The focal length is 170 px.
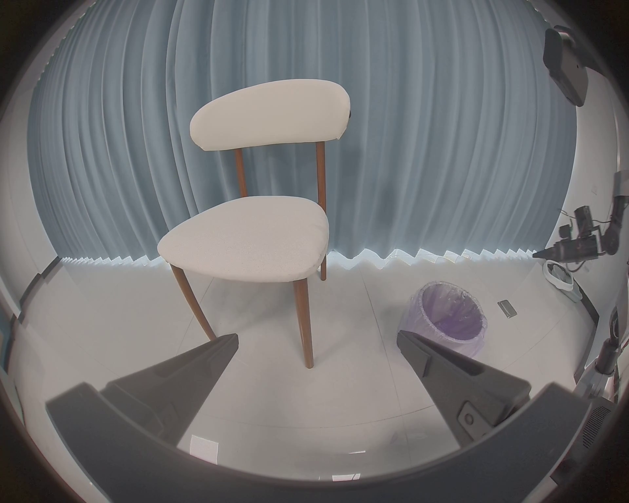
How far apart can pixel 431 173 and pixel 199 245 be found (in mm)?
975

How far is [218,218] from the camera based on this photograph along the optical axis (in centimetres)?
39.6

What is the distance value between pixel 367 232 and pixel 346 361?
2.158 feet

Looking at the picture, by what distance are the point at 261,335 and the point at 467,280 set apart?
3.778 feet

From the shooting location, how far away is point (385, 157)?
0.68m

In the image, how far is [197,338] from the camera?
547 mm

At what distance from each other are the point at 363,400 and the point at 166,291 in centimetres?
101.7

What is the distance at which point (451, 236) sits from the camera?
2.824 feet

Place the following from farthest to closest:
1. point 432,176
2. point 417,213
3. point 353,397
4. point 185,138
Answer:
point 417,213 > point 432,176 > point 185,138 > point 353,397

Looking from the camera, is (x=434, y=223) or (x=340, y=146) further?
(x=434, y=223)

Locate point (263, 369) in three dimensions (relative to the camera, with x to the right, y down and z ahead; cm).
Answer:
(-17.0, 39.5, 48.8)

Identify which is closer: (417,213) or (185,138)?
(185,138)

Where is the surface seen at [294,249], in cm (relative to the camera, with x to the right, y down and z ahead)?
(-3.4, -0.4, 29.4)

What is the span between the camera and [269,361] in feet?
1.69

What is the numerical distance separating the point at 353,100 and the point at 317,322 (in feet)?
2.86

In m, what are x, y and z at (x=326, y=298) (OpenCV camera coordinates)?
(0.053, 0.210, 0.746)

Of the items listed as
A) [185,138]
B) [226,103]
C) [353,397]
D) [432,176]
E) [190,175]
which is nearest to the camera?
[226,103]

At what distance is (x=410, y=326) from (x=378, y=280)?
0.41 m

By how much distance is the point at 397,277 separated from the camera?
2.794 ft

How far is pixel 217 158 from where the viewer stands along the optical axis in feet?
1.93

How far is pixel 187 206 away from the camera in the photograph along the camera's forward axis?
678 millimetres

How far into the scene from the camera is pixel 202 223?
14.77 inches

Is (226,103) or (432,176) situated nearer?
(226,103)
